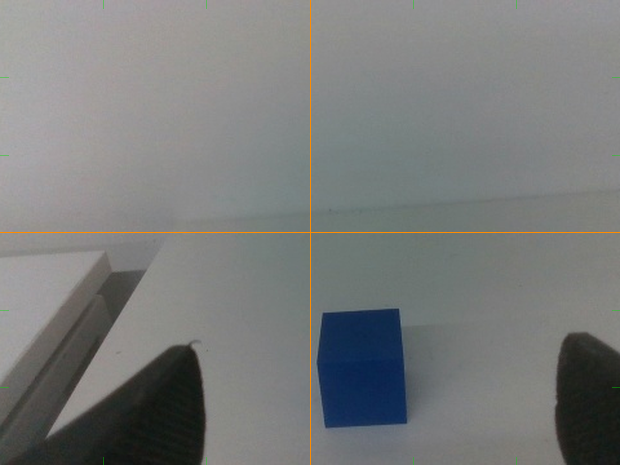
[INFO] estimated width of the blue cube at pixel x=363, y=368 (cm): 4.9
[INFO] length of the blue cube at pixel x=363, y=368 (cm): 7.0
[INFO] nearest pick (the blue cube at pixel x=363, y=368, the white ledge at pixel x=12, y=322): blue cube
